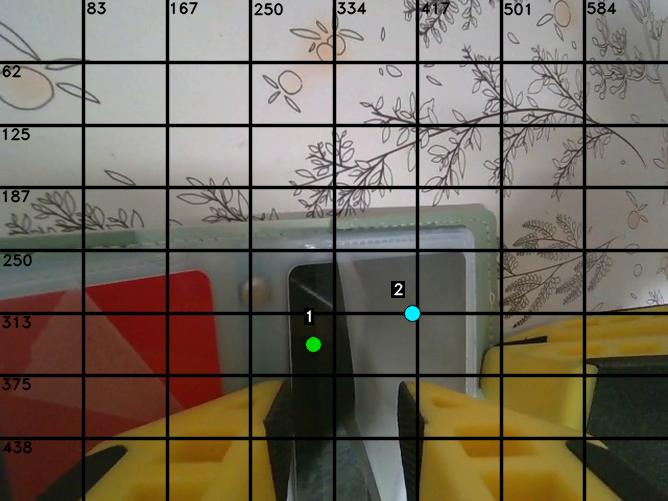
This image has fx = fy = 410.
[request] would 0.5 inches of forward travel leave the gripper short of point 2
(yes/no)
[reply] Yes.
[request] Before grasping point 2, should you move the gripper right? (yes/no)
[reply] Yes.
